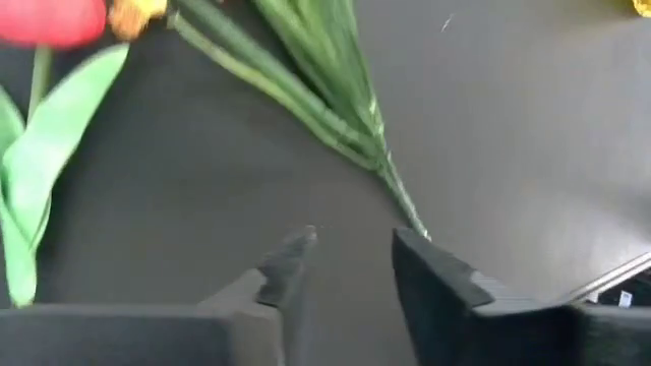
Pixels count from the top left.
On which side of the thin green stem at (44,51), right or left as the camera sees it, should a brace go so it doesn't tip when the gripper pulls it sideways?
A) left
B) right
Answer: B)
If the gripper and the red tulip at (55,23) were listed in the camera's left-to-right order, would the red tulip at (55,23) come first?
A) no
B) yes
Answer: B)
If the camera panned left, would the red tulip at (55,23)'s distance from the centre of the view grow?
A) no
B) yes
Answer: A)
